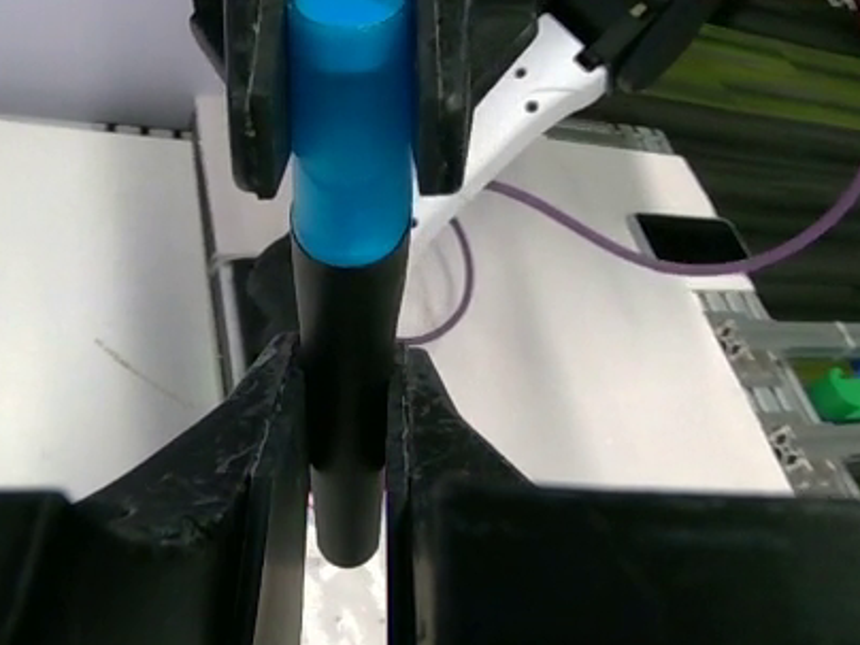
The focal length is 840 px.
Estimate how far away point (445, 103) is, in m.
0.094
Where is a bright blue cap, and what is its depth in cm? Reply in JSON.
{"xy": [350, 15], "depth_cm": 9.2}
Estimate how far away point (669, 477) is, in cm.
72.2
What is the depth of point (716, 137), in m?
2.785
